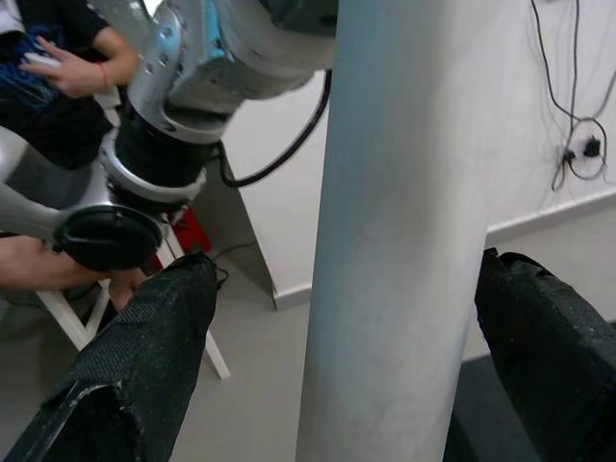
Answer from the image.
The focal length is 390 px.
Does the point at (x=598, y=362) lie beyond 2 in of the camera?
Yes
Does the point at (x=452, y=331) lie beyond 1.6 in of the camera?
Yes
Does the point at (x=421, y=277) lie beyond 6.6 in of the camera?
No
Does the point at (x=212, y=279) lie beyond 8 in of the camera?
No
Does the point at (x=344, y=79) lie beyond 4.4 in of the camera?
No
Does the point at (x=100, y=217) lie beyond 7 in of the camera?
Yes
